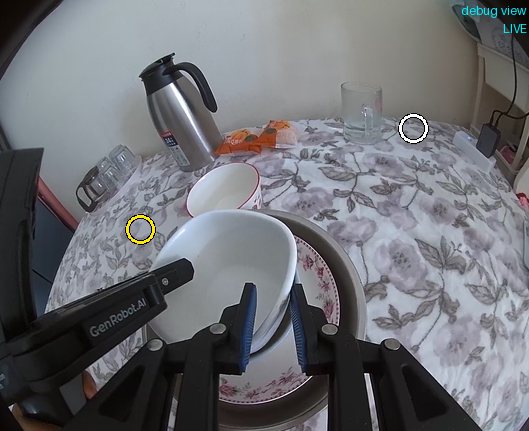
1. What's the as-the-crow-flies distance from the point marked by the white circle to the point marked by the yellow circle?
The distance separating the point marked by the white circle and the point marked by the yellow circle is roughly 65.7 cm.
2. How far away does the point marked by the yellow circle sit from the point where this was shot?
From the lens, the point marked by the yellow circle is about 38.8 cm away.
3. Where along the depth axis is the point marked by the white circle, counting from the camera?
From the lens, the point marked by the white circle is about 37.0 cm away.
